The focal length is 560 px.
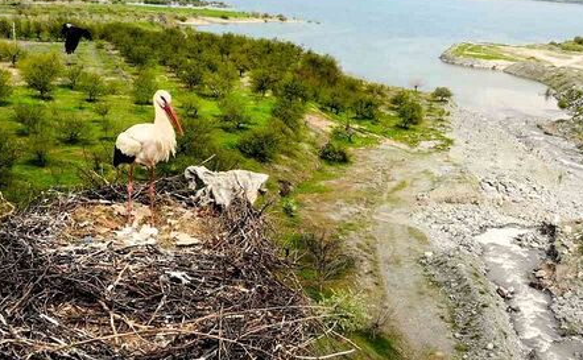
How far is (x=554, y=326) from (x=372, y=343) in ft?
25.5

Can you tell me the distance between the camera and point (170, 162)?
2365 cm

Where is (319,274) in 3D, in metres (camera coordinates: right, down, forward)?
(1.09, 3.82, 22.86)

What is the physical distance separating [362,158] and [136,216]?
3335 cm

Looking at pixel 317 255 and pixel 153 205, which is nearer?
pixel 153 205

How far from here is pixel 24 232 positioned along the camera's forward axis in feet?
21.8

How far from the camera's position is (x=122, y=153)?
8054mm

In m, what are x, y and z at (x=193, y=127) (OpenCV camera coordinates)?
(-5.24, -2.80, 29.51)

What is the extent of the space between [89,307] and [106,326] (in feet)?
0.94

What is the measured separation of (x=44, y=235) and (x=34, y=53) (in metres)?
48.5

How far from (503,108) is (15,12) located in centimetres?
6500

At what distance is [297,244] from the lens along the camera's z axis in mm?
25226

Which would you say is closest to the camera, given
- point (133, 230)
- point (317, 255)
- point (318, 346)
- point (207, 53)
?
point (133, 230)

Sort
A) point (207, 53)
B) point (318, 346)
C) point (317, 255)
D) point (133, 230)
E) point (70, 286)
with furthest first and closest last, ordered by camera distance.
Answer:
point (207, 53)
point (317, 255)
point (318, 346)
point (133, 230)
point (70, 286)

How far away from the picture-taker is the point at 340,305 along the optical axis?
1989 centimetres

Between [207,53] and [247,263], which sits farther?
[207,53]

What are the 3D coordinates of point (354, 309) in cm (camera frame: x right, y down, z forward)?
(212, 446, 1972)

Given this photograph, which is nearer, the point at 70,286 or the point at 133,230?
the point at 70,286

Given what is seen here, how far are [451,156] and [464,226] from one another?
13.1 metres

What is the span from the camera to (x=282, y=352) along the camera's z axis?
5.96 meters

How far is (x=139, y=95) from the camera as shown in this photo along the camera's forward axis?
3949 centimetres

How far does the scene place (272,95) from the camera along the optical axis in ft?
161

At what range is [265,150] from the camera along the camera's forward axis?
32.8 meters
